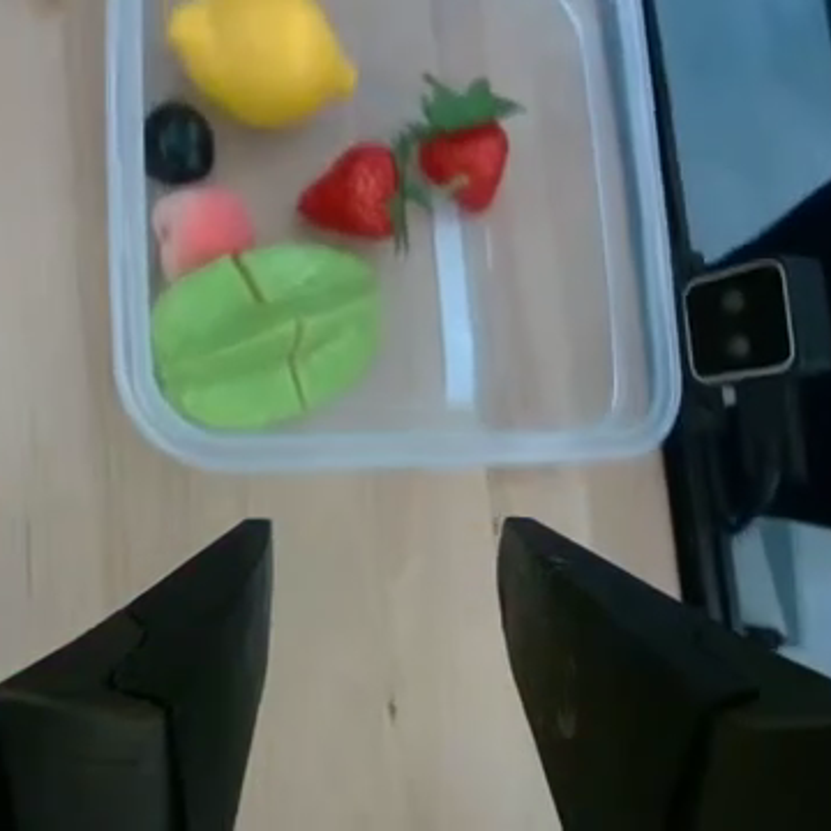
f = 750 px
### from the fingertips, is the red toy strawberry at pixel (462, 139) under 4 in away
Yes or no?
No.

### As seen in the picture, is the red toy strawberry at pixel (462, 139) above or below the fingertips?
Above.

